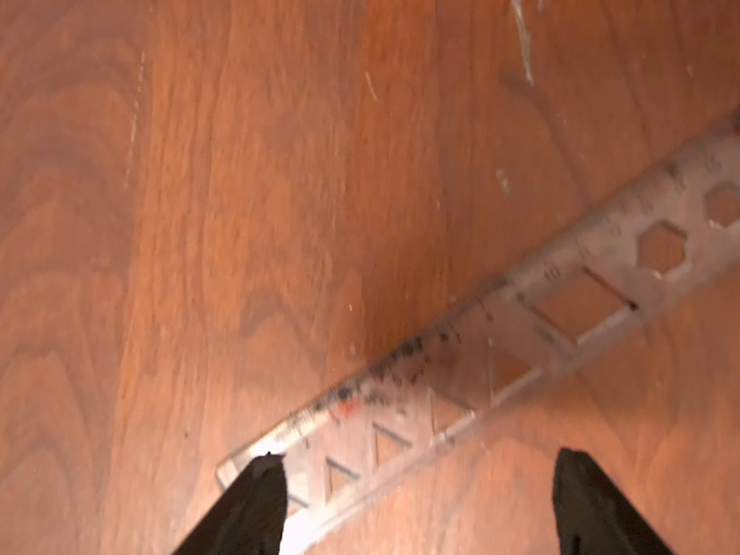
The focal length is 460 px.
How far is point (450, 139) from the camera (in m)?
0.12
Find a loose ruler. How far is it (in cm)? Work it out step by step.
Location: (464, 347)
Opposite edges: (550, 241), (617, 339)
Apparent size = sqrt((617 - 550)^2 + (339 - 241)^2) = 119 px
Physical size ≈ 3.1 cm
Depth = focal length * physical size / apparent size = 460 * 3.1 / 119 = 12.0 cm
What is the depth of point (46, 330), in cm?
12.8
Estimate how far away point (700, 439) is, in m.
0.12
